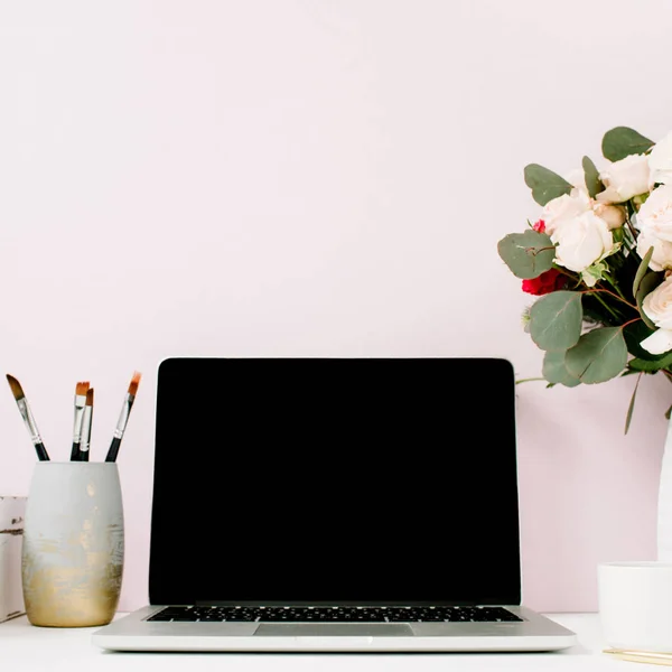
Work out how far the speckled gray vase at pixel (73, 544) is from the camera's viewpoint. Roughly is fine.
901 millimeters

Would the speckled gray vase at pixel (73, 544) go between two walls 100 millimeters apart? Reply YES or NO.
YES

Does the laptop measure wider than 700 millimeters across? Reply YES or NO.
NO

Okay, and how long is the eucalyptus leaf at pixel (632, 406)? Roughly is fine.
49 millimeters

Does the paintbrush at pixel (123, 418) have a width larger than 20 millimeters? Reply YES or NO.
NO

